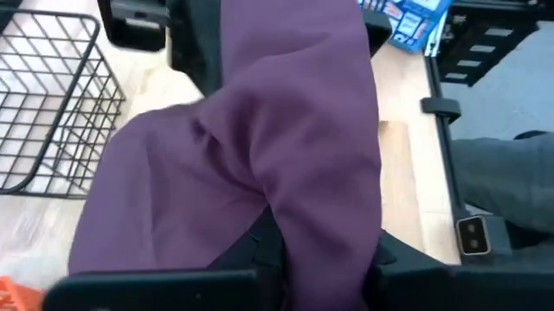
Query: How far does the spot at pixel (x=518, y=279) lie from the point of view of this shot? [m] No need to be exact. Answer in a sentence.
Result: Looking through the camera, the spot at pixel (x=518, y=279) is about 0.03 meters away.
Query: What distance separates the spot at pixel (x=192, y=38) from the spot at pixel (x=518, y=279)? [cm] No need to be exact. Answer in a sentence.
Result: Taking depth into account, the spot at pixel (x=192, y=38) and the spot at pixel (x=518, y=279) are 17 centimeters apart.
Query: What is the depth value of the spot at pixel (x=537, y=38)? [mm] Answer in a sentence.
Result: Along the camera's viewing axis, the spot at pixel (x=537, y=38) is 1545 millimeters out.
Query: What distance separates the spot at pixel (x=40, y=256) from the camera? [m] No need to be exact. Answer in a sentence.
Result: The spot at pixel (x=40, y=256) is at a depth of 0.34 meters.
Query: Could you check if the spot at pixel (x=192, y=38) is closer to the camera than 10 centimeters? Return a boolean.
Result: false
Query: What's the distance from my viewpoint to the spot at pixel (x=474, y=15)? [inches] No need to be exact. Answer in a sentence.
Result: The camera is separated from the spot at pixel (x=474, y=15) by 21 inches.
